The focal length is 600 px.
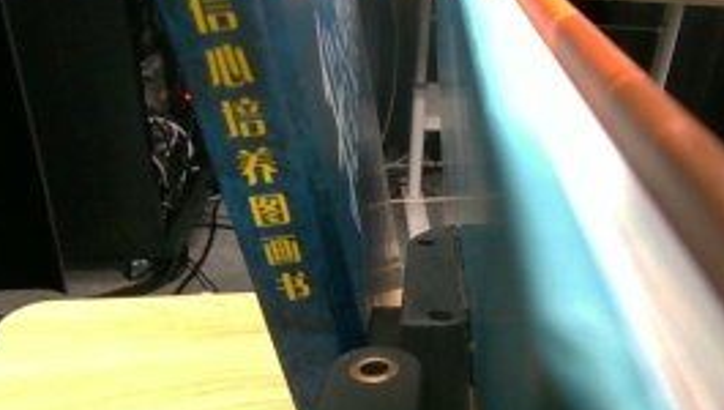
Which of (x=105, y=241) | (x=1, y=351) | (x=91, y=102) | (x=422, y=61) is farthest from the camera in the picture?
(x=422, y=61)

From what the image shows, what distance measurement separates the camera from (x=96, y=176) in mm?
1419

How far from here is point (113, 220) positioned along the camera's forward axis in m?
1.476

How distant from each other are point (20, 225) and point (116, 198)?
0.235 meters

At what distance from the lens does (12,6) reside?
4.076 feet

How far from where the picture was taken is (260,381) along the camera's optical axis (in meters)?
0.367

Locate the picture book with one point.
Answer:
(618, 271)

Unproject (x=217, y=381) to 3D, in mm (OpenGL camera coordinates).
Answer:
(-87, -108, -368)

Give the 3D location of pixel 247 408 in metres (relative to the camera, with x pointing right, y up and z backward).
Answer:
(-0.066, -0.118, -0.347)

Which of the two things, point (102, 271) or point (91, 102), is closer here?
point (91, 102)

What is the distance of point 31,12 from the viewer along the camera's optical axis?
1.251 m

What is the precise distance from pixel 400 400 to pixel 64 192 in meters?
1.514

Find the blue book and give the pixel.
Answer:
[263,121]

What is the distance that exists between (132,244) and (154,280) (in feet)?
0.355

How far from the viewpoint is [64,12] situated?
125.6 cm

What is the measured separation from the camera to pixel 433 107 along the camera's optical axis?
1.768m

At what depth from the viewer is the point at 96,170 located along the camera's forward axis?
4.641ft

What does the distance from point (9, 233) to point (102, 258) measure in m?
0.287

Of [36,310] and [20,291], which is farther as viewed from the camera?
[20,291]
